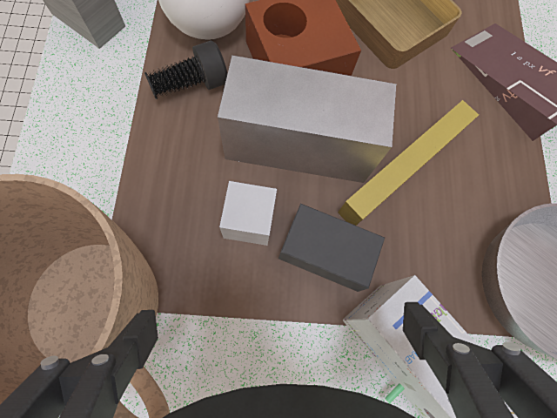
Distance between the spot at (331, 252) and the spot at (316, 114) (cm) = 8.3 cm
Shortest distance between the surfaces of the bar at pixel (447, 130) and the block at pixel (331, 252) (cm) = 0.6 cm
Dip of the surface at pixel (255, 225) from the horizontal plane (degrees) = 0°
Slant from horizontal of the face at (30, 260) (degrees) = 82°
